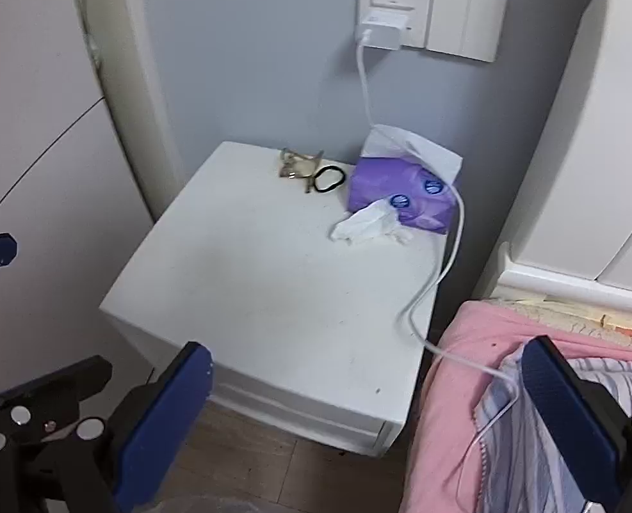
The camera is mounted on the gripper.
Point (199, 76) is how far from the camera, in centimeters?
55.2 centimeters from the camera.
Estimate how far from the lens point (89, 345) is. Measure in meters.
Looks like 0.618 meters.
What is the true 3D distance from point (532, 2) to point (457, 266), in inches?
19.4 inches
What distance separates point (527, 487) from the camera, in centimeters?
28.8 centimeters.
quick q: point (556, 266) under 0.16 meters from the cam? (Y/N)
N
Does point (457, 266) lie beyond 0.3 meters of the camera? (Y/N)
Y
